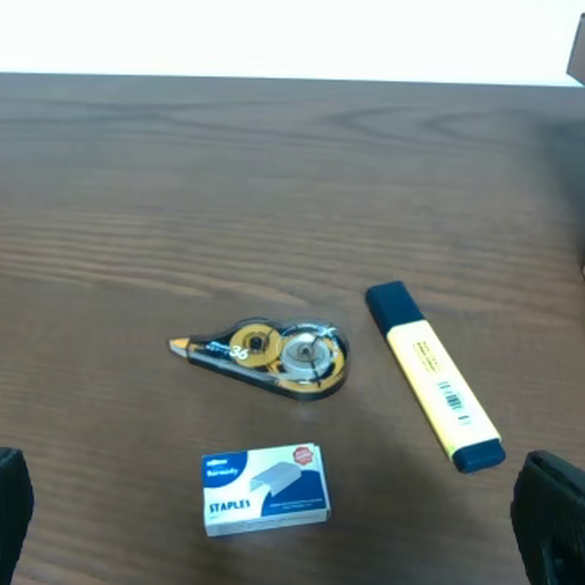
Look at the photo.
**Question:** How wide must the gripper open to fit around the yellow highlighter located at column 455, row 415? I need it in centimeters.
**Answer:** 2.4 centimeters.

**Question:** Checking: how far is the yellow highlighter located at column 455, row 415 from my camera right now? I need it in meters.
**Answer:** 0.246 meters.

